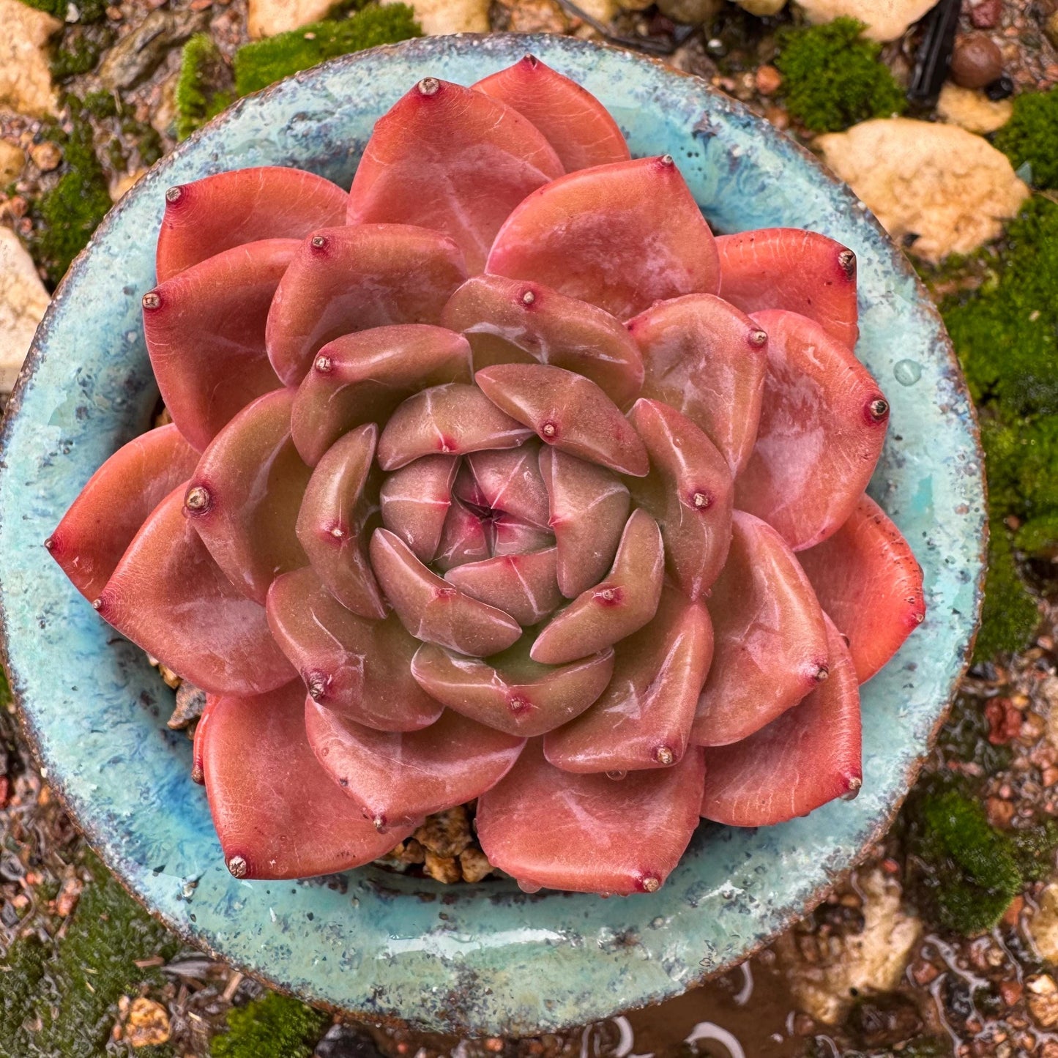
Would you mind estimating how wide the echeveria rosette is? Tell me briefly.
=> Best guess: 0.078 metres.
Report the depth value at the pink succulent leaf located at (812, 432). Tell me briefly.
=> Estimated at 0.152 metres.
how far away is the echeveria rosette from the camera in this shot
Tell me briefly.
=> About 0.149 metres.
